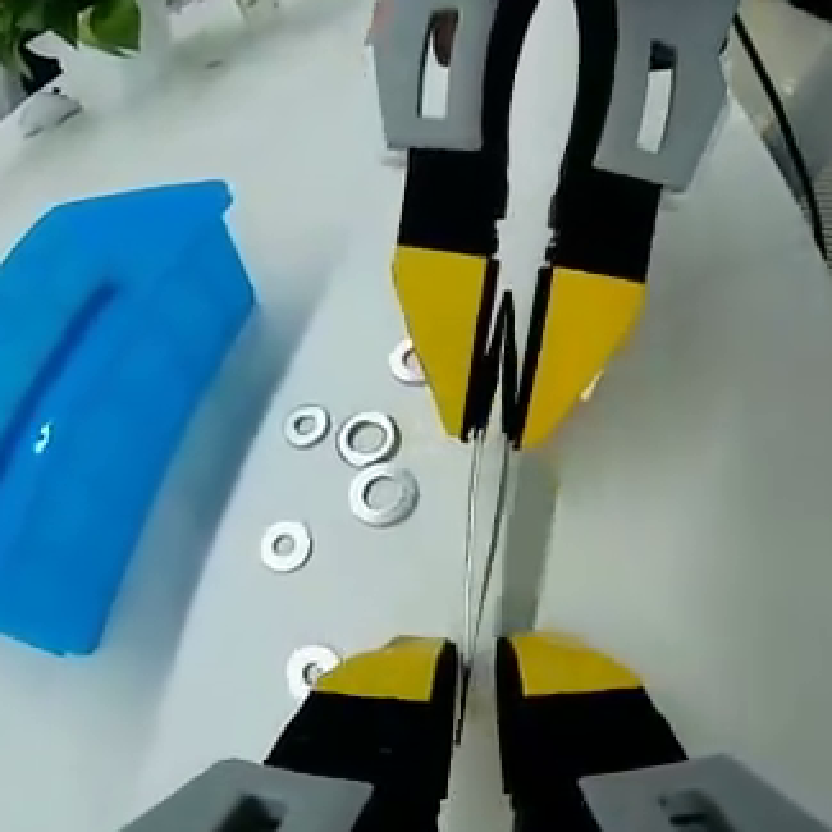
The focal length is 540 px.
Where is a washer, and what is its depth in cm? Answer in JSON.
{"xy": [377, 474], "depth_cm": 15.3}
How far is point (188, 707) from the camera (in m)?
0.115
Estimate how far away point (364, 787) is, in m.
0.054
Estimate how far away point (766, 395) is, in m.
0.159
